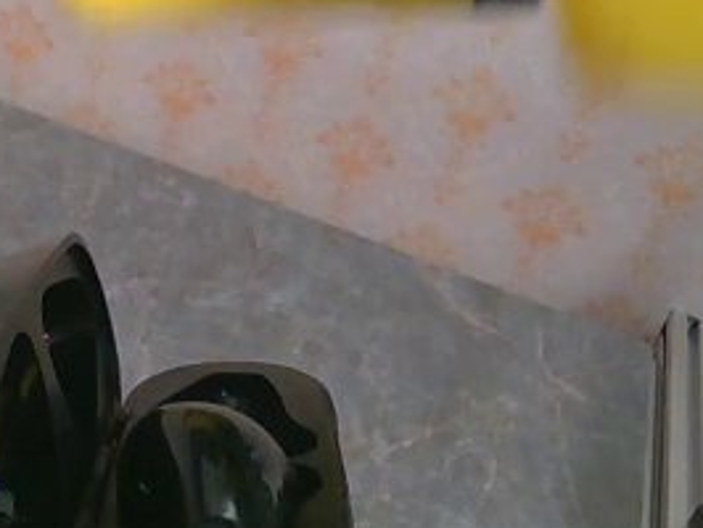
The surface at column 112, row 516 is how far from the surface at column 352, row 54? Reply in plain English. 680 mm or so.
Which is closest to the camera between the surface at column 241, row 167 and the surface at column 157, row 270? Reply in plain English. The closer one is the surface at column 157, row 270.
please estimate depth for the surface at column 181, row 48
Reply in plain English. It's 766 mm away.
